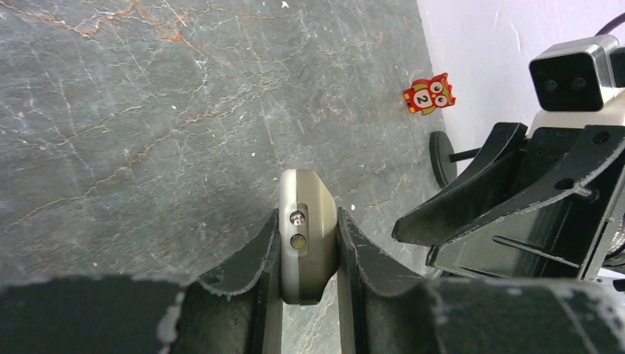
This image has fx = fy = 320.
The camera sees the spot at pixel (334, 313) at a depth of 27 cm.
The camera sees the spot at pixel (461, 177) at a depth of 21 cm.
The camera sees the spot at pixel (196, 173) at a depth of 19 cm.
